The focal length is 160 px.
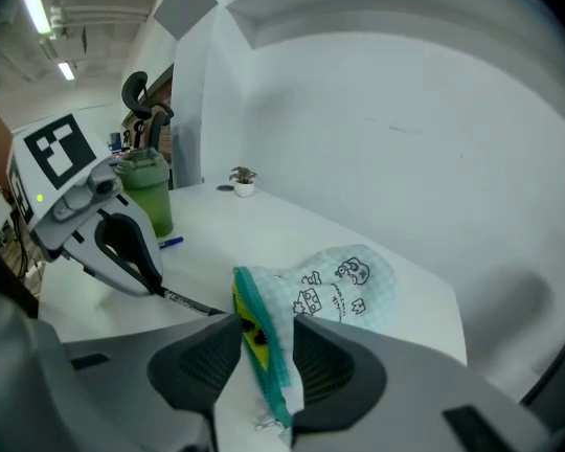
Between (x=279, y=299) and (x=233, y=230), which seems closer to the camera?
(x=279, y=299)

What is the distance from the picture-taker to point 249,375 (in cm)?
10.5

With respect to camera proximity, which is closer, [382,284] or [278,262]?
[382,284]

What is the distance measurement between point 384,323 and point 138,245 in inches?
11.51

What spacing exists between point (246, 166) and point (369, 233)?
551 millimetres

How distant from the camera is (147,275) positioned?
135mm

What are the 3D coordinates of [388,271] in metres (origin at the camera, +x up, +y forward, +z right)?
(-0.049, 0.158, 0.121)

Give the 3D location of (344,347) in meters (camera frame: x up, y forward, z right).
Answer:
(-0.054, 0.058, 0.029)

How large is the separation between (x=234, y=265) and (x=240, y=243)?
5.7 cm

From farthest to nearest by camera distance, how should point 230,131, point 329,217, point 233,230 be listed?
point 230,131
point 329,217
point 233,230

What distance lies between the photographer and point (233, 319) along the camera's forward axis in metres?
0.091

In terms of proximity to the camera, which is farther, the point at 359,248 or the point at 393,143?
the point at 393,143

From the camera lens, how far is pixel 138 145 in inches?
57.78

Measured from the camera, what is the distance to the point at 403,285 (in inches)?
9.89

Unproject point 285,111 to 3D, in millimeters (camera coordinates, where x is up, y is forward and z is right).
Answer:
(393, 483, 14)

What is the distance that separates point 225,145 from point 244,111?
6.67 inches

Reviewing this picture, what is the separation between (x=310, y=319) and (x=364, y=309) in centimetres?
9.6

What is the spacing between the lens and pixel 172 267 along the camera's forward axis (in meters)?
0.191

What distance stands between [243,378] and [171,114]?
843 mm

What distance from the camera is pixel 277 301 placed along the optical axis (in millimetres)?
128

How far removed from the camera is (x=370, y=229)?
0.441 metres

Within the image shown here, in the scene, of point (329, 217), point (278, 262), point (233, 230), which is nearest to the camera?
point (278, 262)

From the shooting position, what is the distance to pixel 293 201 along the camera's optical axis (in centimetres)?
57.8
